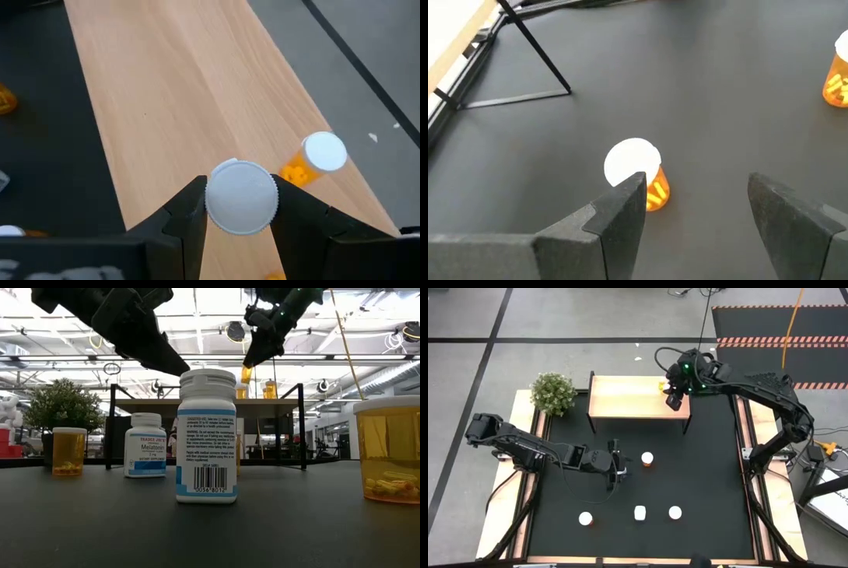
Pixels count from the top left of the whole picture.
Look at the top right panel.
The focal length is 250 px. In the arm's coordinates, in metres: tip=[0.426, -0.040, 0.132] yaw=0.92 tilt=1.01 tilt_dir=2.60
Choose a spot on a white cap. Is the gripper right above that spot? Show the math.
White cap: pixel (631, 159)
Where the gripper would land: (712, 259)
Offset right in the picture: about -0.056 m
Offset up in the picture: about 0.063 m
Picture right, in the arm's axes = (cos(yaw), sin(yaw)) = (cos(0.92), sin(0.92)) = (0.606, 0.796)
Picture up, in the arm's axes = (-sin(yaw), cos(yaw)) = (-0.796, 0.606)
Move = offset right * picture right + offset up * picture up = -0.056 * (0.606, 0.796) + 0.063 * (-0.796, 0.606) = (-0.084, -0.006) m
New position = tip + move = (0.426, -0.040) + (-0.084, -0.006) = (0.342, -0.046) m
Length of the move = sqrt((-0.084)^2 + (-0.006)^2) = 0.084 m
Lined up (within 0.02 m)? 0.084 >= 0.02, so no
